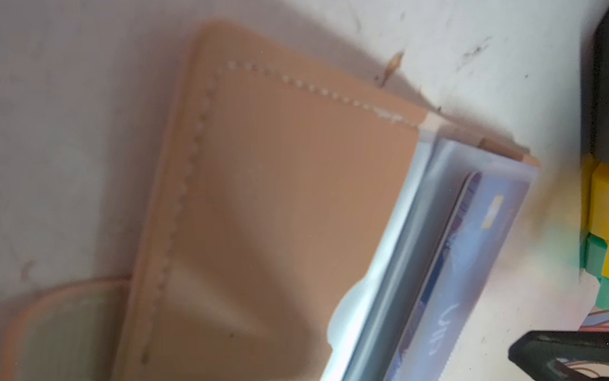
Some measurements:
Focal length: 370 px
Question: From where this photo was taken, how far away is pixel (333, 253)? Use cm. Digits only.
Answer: 8.7

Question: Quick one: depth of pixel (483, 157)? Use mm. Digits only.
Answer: 115

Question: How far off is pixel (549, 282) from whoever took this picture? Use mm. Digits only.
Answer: 310

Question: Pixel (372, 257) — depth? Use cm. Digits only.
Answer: 9.9

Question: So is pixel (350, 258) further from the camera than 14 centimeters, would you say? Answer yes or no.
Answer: no

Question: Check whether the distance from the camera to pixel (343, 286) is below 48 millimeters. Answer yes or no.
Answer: no

